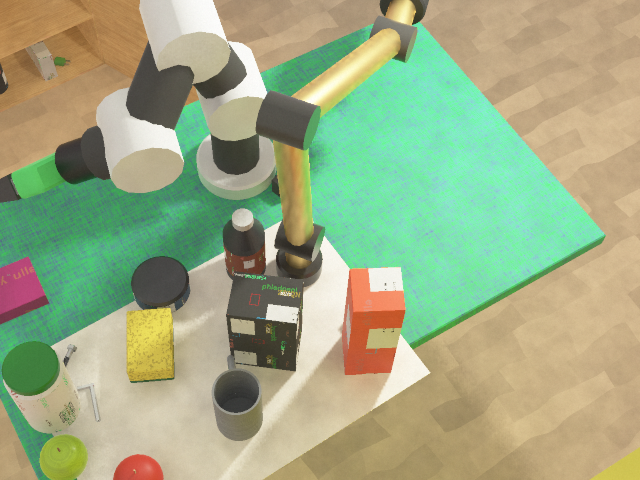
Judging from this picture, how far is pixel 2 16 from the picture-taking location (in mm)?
2536

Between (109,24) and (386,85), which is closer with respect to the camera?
(386,85)

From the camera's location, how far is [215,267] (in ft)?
4.85

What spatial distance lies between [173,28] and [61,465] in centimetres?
58.1

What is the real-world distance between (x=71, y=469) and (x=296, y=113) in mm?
565

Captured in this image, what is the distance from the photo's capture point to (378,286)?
1242mm

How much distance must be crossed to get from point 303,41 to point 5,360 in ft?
5.71

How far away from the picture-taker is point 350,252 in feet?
4.93

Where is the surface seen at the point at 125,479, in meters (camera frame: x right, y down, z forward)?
(-0.251, 0.309, 1.248)

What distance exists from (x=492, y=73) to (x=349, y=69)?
1599mm

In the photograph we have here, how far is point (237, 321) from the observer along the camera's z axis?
127.7cm

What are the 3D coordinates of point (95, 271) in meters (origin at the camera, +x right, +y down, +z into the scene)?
(-0.341, 0.048, 1.471)

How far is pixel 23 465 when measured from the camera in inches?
83.40

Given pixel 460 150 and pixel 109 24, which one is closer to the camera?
pixel 460 150

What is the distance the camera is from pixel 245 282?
1290 millimetres

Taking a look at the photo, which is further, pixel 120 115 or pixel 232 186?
pixel 232 186

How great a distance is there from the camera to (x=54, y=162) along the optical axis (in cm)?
133.5
